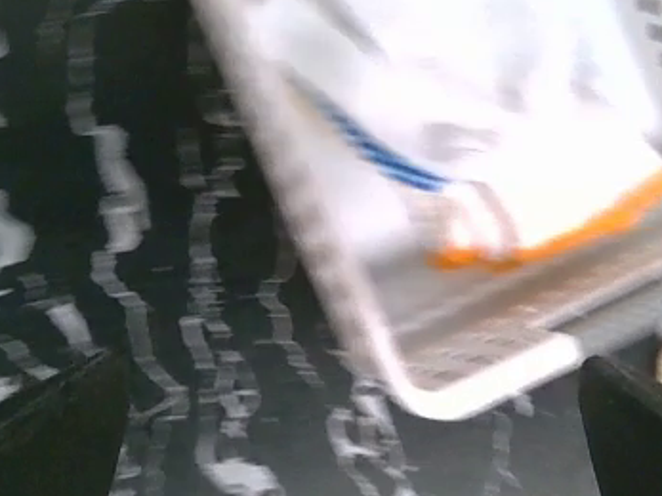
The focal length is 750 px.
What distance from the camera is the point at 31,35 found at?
310mm

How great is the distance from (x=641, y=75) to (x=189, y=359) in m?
0.253

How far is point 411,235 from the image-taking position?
0.325 metres

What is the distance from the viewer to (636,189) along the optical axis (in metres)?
0.301

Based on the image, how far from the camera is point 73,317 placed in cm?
29.8

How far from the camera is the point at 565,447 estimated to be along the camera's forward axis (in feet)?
1.095

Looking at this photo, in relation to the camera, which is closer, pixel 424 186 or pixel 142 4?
pixel 424 186

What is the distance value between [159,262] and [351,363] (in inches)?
3.57

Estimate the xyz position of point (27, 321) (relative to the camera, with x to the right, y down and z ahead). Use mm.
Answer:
(-118, 29, 294)

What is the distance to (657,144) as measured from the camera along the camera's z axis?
0.362 metres

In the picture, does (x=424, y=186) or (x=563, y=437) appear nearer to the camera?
(x=424, y=186)

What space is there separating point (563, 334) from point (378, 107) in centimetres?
11.2

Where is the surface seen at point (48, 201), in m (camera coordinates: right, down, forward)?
(-0.112, -0.018, 0.302)

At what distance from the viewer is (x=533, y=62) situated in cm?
31.5

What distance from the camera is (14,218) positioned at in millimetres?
299

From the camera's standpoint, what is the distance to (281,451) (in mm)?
308

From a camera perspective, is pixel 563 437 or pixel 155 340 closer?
pixel 155 340

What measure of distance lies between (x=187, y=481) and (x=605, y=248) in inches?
8.17

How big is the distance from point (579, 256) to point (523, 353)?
10.1 centimetres

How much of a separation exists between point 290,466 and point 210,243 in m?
0.098

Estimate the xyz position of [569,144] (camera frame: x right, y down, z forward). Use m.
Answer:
(0.097, -0.042, 0.303)
